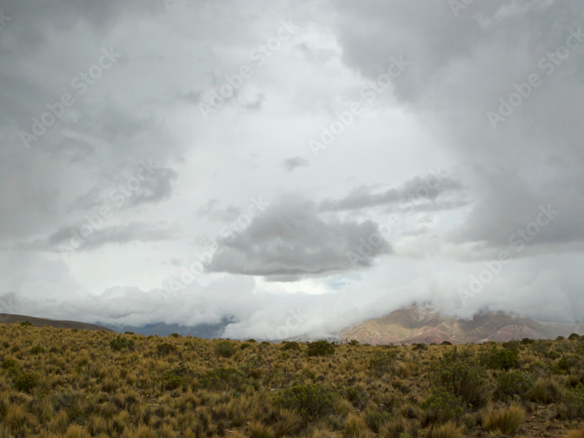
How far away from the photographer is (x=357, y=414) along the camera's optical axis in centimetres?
1178

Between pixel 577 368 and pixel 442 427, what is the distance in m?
11.6

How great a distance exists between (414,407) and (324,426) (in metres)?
3.13

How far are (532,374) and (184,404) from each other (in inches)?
552

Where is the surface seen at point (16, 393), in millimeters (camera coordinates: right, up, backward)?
(-8551, -5468, -12261)

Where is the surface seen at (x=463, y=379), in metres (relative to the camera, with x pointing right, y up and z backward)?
(5.70, -5.38, -12.89)

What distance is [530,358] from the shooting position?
21204 mm

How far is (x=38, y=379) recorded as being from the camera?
13.8 metres

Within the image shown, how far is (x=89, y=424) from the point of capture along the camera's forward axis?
1006 cm

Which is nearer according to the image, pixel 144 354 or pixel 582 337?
pixel 144 354

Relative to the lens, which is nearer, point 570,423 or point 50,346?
point 570,423

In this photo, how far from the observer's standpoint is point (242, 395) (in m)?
13.4

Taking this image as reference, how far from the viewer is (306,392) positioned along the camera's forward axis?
11.8 metres

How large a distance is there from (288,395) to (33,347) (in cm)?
1586

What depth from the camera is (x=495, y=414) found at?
10238 mm

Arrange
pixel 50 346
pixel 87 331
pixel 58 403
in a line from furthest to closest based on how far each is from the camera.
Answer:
pixel 87 331 → pixel 50 346 → pixel 58 403

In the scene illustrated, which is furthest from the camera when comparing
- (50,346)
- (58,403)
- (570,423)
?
(50,346)

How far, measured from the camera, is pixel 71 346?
22.6 metres

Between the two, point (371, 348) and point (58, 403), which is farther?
point (371, 348)

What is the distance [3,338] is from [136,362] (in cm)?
956

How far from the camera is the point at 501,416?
10097 millimetres

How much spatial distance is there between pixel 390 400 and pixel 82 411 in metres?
9.44

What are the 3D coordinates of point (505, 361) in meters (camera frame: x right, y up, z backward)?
(9.99, -6.77, -18.17)
